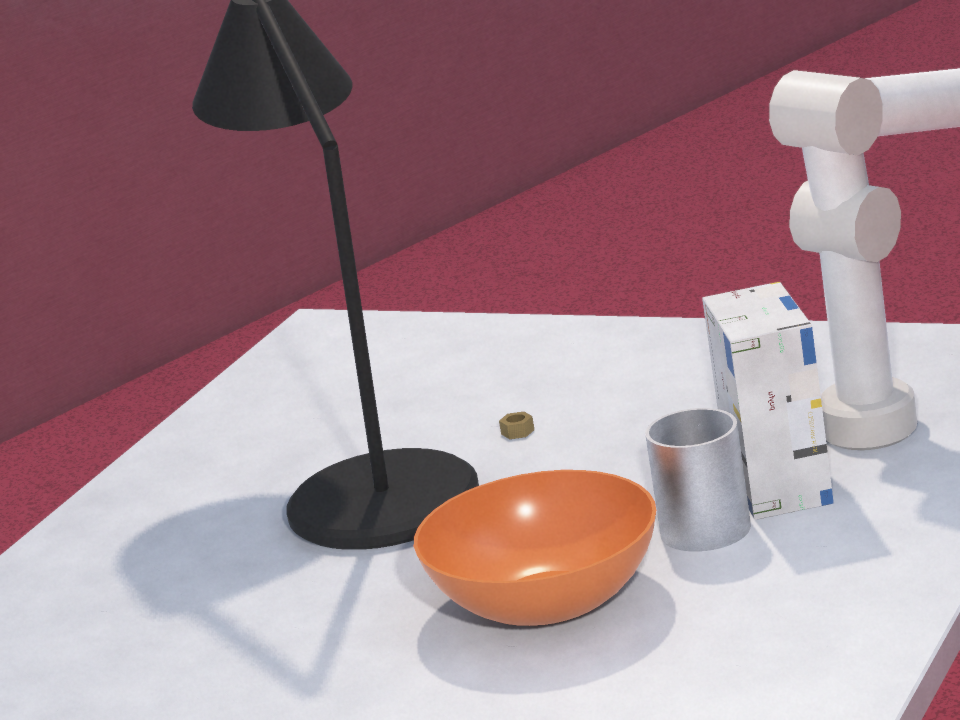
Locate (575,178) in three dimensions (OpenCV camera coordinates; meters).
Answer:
(0.205, -0.390, 5.644)

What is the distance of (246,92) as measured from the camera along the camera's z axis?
7.007 feet

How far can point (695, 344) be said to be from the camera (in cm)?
240.8

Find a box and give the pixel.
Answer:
(771, 396)

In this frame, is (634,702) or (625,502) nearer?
(634,702)

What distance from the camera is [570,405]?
232.6 centimetres

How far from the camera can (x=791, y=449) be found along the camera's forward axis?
2043mm

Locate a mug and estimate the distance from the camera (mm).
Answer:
(698, 479), 2003 mm

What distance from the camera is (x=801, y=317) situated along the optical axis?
6.635ft

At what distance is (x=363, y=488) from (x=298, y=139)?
302.5 centimetres

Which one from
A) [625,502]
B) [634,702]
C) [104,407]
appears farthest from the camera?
[104,407]

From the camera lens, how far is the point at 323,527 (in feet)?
7.00

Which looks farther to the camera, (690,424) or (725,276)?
(725,276)

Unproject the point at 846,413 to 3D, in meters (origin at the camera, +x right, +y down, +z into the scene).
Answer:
(0.298, 0.043, 2.137)

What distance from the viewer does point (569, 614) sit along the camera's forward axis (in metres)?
1.93

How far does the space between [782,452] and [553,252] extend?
321.5cm

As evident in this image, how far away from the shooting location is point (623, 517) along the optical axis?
2.02 metres

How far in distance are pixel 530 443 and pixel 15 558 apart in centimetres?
44.8

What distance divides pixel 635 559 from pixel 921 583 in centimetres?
21.0
